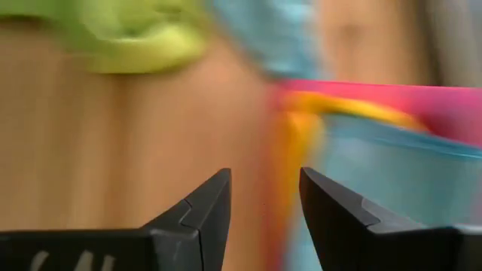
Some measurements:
You're looking through the wrist camera. How would you move to aim straight at the green cloth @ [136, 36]? A rough figure will do.
Answer:
5 in to the left and 3 in up.
how far do the fingers have to go forward to get to the green cloth
A rough figure will do.
Answer:
Close to 7 in.
